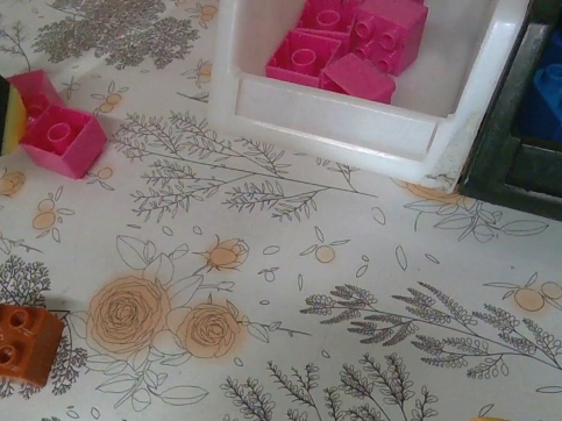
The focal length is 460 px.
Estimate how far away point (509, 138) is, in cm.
17.6
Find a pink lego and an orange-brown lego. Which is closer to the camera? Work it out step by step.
Pink lego: at (350, 75), depth ≈ 22.1 cm
Orange-brown lego: at (14, 339), depth ≈ 19.5 cm
Depths: 19.5 < 22.1
Closer to the camera: orange-brown lego
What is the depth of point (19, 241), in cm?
24.3
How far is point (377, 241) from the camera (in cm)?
21.6
